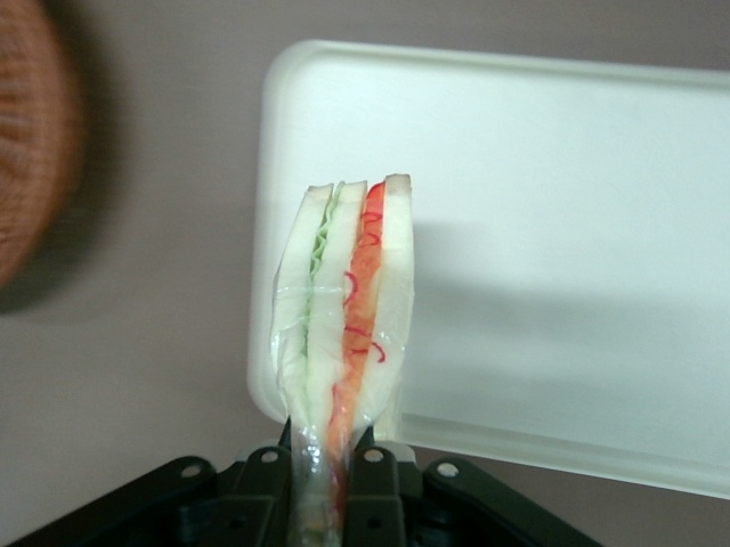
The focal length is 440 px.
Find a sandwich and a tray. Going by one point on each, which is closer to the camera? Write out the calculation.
Sandwich: at (346, 332), depth ≈ 12.8 cm
Tray: at (548, 229), depth ≈ 28.5 cm
Depths: 12.8 < 28.5
Closer: sandwich
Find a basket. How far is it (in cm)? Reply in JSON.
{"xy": [30, 137], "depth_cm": 28.5}
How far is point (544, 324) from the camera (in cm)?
29.8
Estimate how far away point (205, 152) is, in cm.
30.6
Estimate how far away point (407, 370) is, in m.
0.317
